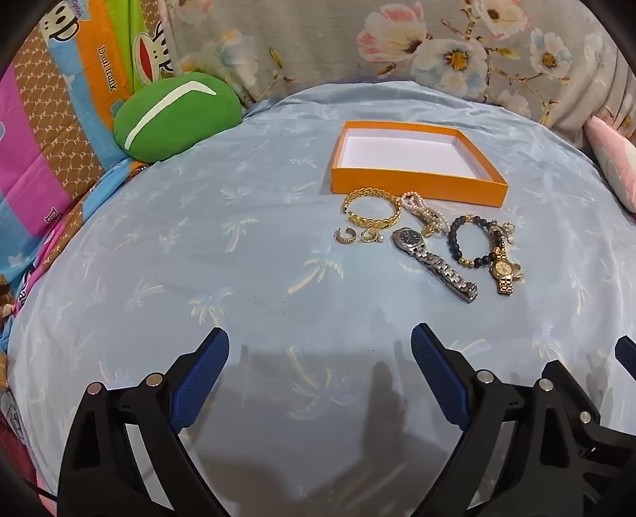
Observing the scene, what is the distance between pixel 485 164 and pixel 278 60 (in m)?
0.57

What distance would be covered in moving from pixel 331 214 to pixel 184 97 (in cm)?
55.7

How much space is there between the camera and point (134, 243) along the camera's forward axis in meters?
0.25

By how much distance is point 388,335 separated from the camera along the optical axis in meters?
0.15

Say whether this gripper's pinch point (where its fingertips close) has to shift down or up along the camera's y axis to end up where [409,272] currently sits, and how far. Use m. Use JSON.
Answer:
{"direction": "up", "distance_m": 0.024}

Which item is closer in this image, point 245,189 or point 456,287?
point 456,287

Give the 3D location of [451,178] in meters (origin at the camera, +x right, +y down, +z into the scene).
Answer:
(0.140, -0.084, 0.220)

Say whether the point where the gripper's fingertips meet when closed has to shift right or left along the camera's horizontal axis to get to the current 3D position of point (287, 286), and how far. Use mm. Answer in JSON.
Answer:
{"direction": "left", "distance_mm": 22}

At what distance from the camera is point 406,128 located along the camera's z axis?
0.36 meters

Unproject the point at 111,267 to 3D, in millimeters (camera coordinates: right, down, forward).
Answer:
(-257, 11, 224)

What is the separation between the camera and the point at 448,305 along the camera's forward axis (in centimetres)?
15.4

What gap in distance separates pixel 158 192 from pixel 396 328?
0.41m

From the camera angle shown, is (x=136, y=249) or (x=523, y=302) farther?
(x=136, y=249)

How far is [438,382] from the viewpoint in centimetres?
8.1

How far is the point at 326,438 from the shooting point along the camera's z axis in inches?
4.18

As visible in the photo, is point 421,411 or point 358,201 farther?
point 358,201

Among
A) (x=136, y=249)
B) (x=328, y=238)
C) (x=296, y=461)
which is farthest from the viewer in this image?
(x=136, y=249)

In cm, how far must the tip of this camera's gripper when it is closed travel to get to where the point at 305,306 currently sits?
3.9

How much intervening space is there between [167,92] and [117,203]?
338 millimetres

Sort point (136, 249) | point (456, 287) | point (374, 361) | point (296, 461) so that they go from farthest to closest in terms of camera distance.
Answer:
1. point (136, 249)
2. point (456, 287)
3. point (374, 361)
4. point (296, 461)

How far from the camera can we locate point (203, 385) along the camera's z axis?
0.267 feet

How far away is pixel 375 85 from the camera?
0.46 metres

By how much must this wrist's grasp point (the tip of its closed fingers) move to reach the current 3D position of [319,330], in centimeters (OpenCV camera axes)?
(0.1, 1.2, 2.4)

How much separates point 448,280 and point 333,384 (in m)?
0.11

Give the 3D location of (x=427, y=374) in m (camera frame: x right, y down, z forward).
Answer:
(0.049, 0.052, 0.093)

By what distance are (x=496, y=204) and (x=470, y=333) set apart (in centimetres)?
17.8

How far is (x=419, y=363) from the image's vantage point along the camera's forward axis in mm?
104
